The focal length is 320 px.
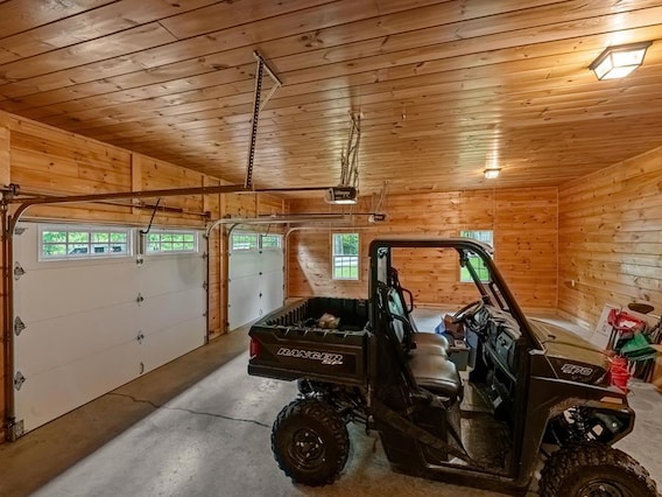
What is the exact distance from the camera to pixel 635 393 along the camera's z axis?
3545 mm

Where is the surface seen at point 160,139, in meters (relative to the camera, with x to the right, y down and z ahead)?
(-1.82, -1.16, 3.39)

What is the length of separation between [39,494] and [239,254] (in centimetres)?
431

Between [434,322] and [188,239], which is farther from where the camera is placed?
[434,322]

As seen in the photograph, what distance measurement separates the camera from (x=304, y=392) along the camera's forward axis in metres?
2.63

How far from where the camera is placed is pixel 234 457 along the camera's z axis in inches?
96.1

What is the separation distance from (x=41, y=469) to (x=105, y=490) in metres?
0.64

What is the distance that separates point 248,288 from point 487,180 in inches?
200

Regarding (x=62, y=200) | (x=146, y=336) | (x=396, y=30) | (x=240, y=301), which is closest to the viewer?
(x=396, y=30)

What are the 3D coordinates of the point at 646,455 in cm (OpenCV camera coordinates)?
(244, 160, 250)

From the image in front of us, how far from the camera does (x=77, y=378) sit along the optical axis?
3163mm

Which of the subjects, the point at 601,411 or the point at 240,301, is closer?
the point at 601,411

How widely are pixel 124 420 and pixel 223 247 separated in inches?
124

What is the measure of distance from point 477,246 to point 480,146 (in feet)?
7.45

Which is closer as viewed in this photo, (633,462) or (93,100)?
(633,462)

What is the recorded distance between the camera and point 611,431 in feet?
6.22

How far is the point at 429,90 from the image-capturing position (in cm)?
233

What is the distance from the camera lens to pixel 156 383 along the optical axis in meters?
3.77

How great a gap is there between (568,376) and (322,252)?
22.5 feet

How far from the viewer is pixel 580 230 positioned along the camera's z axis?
5906mm

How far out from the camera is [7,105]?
2511 millimetres

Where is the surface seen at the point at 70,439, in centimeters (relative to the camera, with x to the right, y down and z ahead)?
(-220, 161, 267)

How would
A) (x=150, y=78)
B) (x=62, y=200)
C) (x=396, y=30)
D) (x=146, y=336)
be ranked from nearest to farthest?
(x=396, y=30) → (x=150, y=78) → (x=62, y=200) → (x=146, y=336)
